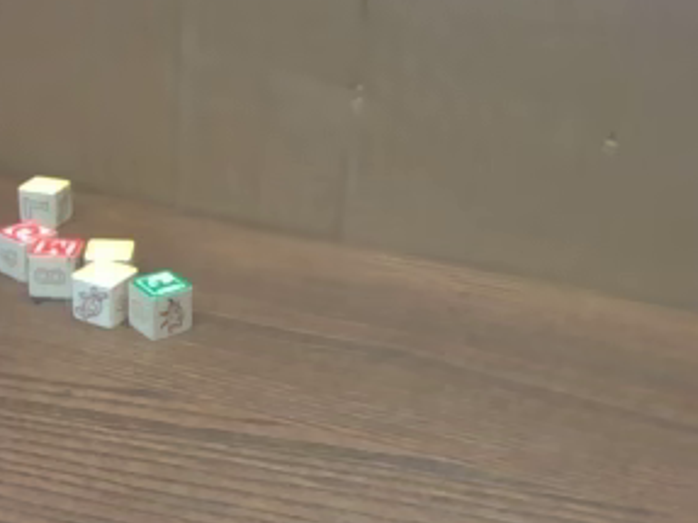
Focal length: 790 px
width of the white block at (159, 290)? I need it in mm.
Roughly 37 mm.
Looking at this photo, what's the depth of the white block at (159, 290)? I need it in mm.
Around 477 mm.
